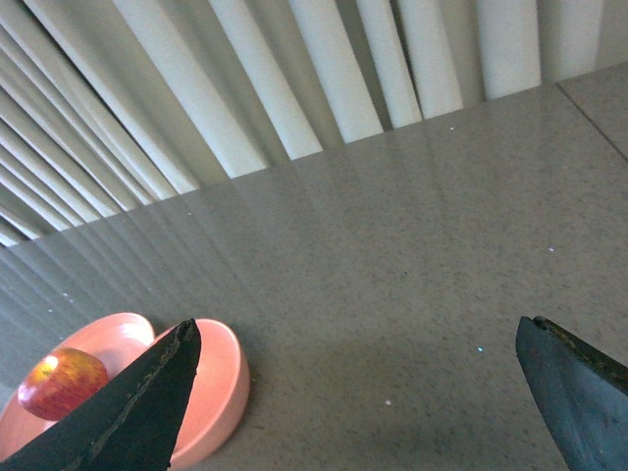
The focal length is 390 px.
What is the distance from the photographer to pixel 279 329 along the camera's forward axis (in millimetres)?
413

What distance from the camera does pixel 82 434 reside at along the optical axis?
0.205ft

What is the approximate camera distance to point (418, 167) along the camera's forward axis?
0.529m

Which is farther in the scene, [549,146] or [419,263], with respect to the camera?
[549,146]

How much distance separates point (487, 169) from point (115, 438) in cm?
48.9

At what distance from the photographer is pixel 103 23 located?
57.9 cm

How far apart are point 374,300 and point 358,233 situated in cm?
11.1

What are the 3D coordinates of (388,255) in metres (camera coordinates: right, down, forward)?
(0.081, 0.017, 0.431)

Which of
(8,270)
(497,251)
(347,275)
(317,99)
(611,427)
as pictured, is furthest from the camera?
(8,270)

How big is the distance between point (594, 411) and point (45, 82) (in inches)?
31.10

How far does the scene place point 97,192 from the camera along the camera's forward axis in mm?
798

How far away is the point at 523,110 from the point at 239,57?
0.412 meters

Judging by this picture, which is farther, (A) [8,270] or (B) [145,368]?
(A) [8,270]

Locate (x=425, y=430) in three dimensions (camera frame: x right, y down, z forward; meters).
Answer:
(0.082, 0.140, 0.286)

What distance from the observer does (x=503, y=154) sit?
0.481 m

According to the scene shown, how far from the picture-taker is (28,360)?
545mm

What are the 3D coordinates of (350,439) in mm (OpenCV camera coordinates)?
(28, 155, 302)

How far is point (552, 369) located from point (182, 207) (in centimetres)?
70.0

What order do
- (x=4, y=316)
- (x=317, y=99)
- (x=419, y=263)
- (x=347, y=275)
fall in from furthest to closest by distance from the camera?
(x=4, y=316) > (x=317, y=99) > (x=347, y=275) > (x=419, y=263)

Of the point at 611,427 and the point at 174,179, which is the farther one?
the point at 174,179

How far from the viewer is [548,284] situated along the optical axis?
1.093 ft

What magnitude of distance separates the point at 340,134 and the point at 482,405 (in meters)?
0.494

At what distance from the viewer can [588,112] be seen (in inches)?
18.80
